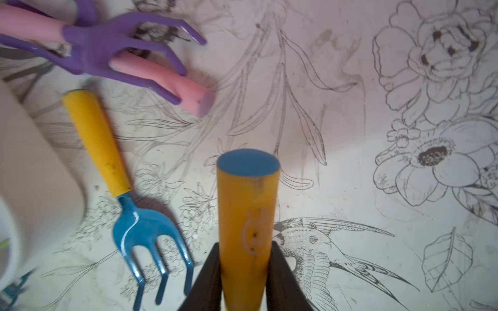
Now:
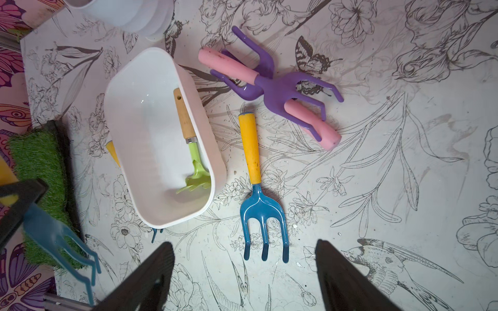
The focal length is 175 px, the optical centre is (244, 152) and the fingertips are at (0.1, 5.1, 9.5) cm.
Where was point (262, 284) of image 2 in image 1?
out of view
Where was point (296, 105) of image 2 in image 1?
[134, 60]
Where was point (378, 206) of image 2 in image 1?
[284, 174]
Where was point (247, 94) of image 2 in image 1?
[76, 65]
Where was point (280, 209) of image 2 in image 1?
[168, 219]
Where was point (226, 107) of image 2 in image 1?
[56, 95]
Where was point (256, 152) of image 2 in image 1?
[108, 148]
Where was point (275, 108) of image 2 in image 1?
[102, 69]
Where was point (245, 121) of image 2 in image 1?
[72, 104]
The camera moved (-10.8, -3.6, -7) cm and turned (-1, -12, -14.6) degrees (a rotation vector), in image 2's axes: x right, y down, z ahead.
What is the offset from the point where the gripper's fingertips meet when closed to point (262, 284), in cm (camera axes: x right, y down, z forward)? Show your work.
In image 1: out of view, so can't triangulate
Depth ≈ 28.9 cm
Right of the camera ≈ 3.0 cm
Down from the camera ≈ 20.3 cm
Offset = (right, down, depth) − fingertips = (3.0, 20.3, 28.9) − (0.1, 5.1, 9.5) = (2.9, 15.2, 19.4) cm
Would closing now pinch that exact spot? no
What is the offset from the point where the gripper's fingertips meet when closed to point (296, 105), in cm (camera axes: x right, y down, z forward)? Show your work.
In image 1: (134, 60)
Lens distortion: small
With the camera's turn undone = (134, 60) rotated by (1, 12, 14.6) degrees = (203, 46)
Parallax in x = 203 − 296 = -93 px
Pixels from centre = 203 − 244 = -41 px
Depth = (focal length × move right − pixels from centre × move ahead) / parallax = (175 × (-10.8) − (-41) × (-7)) / (-93) = (-1890 − 287) / (-93) = -2177 / (-93) = 23.4 cm
Right of the camera ≈ 6.9 cm
Down from the camera ≈ -5.8 cm
Offset = (right, down, depth) − fingertips = (6.9, -5.8, 23.4) − (0.1, 5.1, 9.5) = (6.8, -10.9, 13.9) cm
Would closing now pinch that exact spot? no
